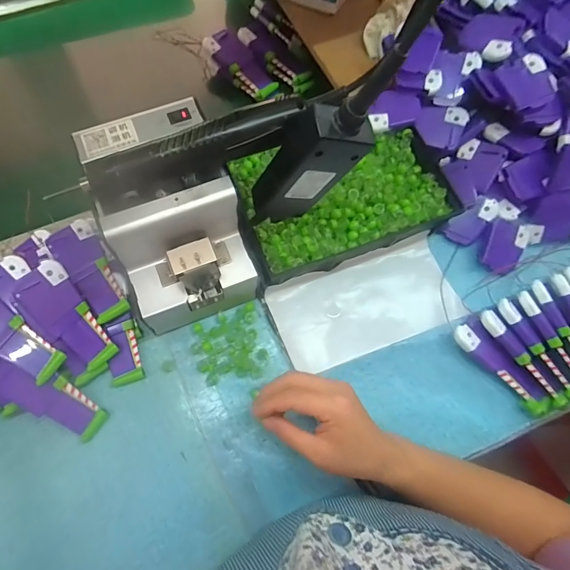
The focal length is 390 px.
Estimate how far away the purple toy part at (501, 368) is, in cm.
42.4
